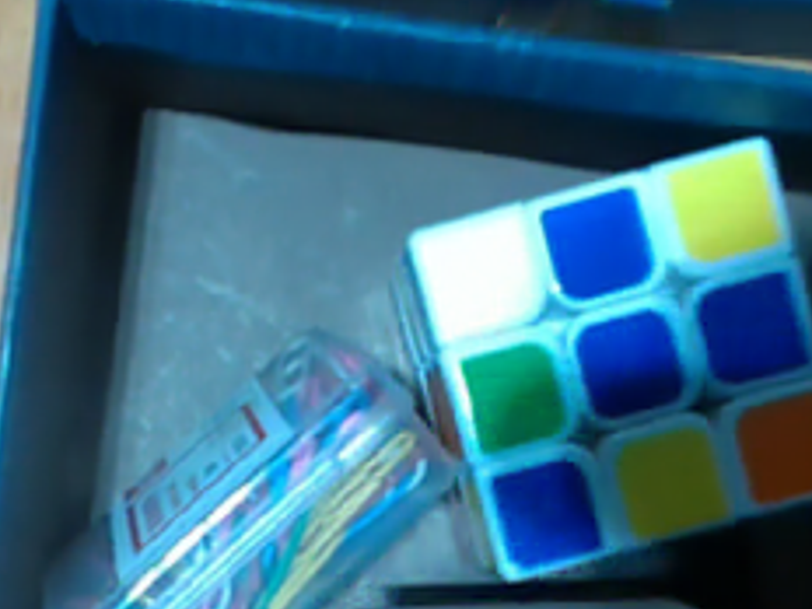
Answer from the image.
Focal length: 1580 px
Suppose the fingers open to 13 cm. Is the multicoloured puzzle cube at (603, 309) narrow enough to slip between them? Return a boolean. true
Identify the direction, left or right, in which the multicoloured puzzle cube at (603, 309) must move to be horizontally centred in the picture. left
